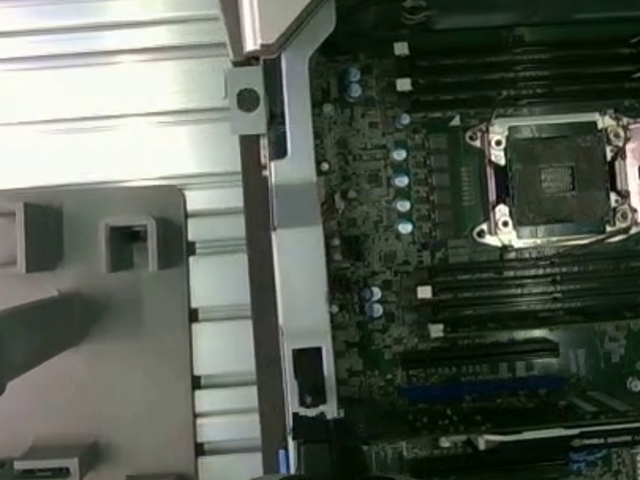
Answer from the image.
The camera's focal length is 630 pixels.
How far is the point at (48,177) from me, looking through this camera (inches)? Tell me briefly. Looks like 14.4 in.
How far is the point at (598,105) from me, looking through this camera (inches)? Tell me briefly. Looks like 14.5 in.
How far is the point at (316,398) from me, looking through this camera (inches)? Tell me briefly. Looks like 8.2 in.
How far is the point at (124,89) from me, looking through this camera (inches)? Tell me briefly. Looks like 14.5 in.
